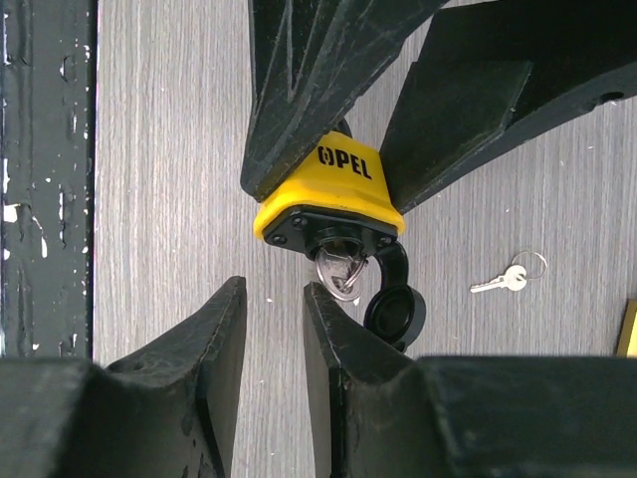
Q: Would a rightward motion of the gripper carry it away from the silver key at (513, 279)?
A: no
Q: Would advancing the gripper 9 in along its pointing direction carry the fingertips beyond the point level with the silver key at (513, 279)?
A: yes
